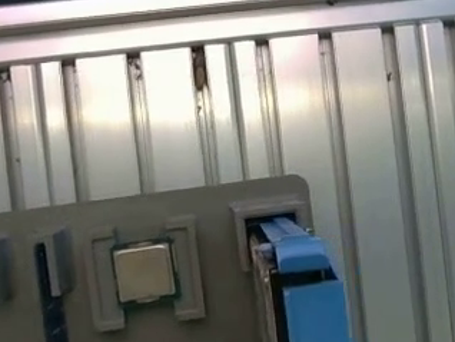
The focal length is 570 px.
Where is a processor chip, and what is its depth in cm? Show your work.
Pixel: (142, 272)
Edges: (114, 276), (174, 269)
Size in the image = √((174 - 114)² + (276 - 269)²) = 60 px
True size ≈ 3.4 cm
Depth = focal length × true size / size in the image = 570 × 3.4 / 60 = 32.3 cm
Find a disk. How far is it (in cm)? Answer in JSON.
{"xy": [302, 291], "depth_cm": 19.0}
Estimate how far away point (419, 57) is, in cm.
35.6
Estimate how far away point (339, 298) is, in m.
0.191
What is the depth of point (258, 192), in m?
0.341
